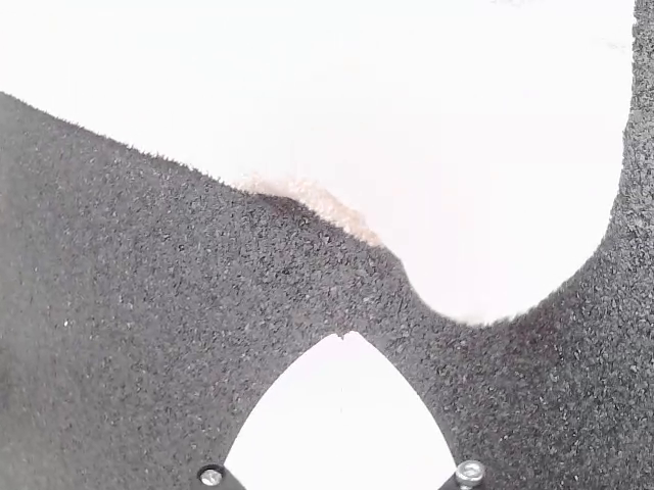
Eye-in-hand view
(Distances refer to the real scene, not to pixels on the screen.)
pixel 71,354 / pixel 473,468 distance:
19.1 cm
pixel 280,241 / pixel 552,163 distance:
8.7 cm
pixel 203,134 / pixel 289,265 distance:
6.0 cm
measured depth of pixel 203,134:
19.5 cm
